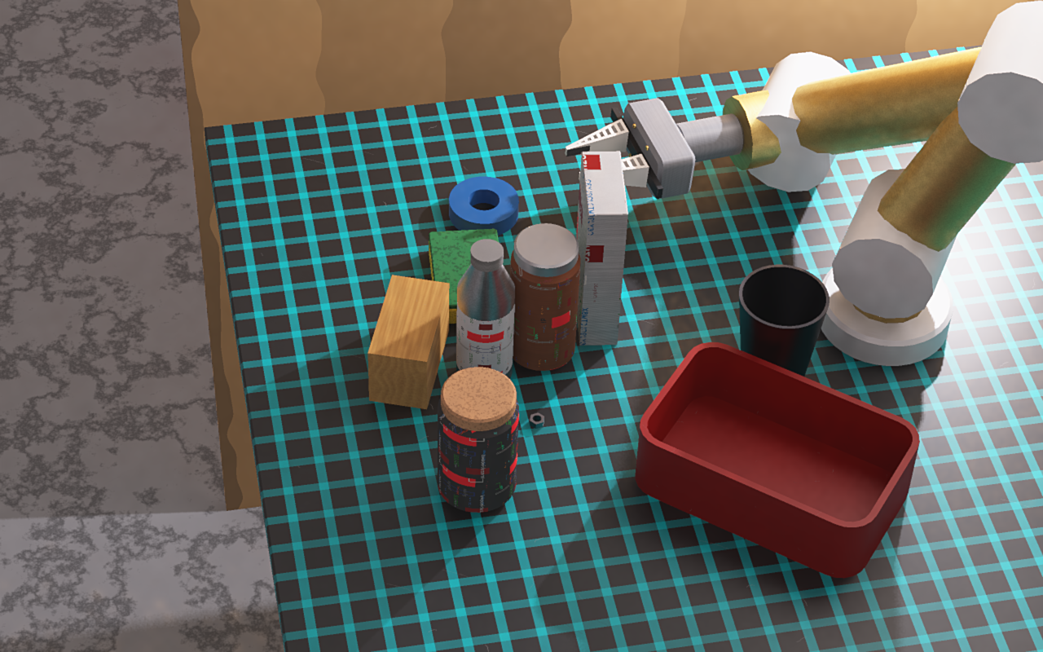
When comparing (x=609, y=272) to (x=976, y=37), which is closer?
(x=609, y=272)

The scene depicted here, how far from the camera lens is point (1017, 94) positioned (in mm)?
2009

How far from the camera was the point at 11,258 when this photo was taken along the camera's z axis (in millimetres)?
3474

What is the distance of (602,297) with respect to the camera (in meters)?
2.240

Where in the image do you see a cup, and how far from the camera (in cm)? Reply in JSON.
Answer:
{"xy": [781, 315], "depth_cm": 224.9}

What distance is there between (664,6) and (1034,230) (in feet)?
1.698

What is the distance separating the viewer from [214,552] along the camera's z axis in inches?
122.01

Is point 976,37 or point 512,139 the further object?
point 976,37

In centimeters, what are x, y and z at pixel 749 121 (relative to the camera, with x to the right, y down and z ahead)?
(22.8, -20.5, 235.8)

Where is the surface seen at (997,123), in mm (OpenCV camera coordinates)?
(412, -175, 2038)

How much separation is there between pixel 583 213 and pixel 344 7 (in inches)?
20.29

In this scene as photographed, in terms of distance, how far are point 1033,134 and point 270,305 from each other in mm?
758

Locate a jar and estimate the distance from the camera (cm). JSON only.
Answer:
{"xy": [545, 296], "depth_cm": 218.2}

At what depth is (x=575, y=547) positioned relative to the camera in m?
2.112

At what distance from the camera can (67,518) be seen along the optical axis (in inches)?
123.32

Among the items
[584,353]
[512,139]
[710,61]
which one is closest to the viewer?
[584,353]

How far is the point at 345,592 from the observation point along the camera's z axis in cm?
206.9

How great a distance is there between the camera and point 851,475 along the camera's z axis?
7.141ft

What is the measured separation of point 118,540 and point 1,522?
0.161 meters
